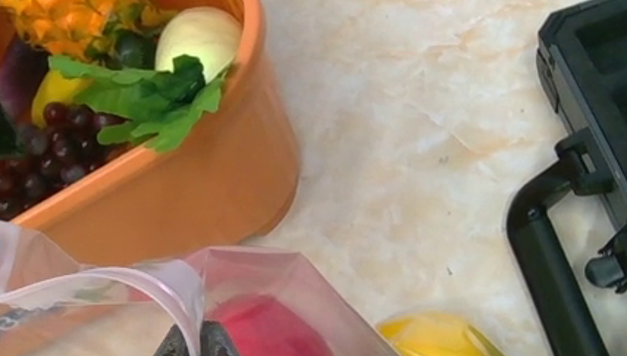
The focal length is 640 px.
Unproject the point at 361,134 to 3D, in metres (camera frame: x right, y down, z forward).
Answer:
(0.034, -0.031, 0.495)

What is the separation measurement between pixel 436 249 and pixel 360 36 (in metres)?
0.200

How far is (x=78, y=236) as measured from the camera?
352 mm

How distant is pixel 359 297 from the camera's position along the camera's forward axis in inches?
16.93

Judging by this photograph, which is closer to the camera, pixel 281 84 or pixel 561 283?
pixel 561 283

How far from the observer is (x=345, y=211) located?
0.465m

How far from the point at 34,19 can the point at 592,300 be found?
387mm

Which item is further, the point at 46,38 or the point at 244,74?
the point at 46,38

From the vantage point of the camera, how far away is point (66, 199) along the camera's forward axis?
0.320 meters

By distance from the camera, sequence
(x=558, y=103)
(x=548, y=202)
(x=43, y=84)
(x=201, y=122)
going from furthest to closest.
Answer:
(x=43, y=84) → (x=558, y=103) → (x=548, y=202) → (x=201, y=122)

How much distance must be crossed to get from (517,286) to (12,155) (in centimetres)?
35.4

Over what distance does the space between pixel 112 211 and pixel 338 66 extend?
0.251 meters

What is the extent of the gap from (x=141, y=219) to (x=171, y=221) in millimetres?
21

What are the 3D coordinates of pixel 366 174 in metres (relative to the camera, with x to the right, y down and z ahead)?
(0.036, -0.002, 0.477)

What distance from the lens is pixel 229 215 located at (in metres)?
0.417

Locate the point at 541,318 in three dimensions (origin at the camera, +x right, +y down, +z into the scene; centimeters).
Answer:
(13.1, 8.3, 38.6)

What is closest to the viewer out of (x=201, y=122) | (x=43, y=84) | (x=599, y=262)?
(x=201, y=122)

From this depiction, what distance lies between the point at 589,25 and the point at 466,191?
4.88 inches

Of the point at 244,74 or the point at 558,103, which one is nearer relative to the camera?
the point at 244,74

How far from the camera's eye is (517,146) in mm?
458

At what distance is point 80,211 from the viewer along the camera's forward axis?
1.096 ft

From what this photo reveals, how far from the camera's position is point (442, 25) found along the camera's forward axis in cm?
52.7

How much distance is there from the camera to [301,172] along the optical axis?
19.34 inches
